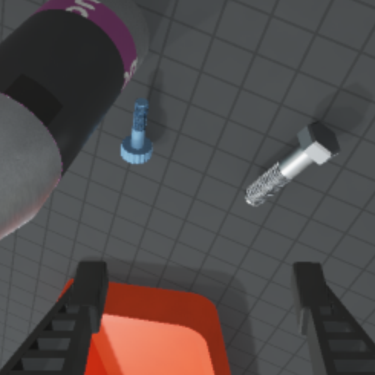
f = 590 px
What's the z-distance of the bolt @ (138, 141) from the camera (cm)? Approximately 26.6 cm.
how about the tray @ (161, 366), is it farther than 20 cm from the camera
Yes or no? Yes.
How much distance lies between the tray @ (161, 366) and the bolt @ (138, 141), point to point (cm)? Approximately 19.7 cm.
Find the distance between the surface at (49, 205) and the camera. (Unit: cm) Approximately 33.2 cm.
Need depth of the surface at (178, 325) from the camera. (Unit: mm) Approximately 331 mm.
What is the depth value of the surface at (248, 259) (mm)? Approximately 312 mm.
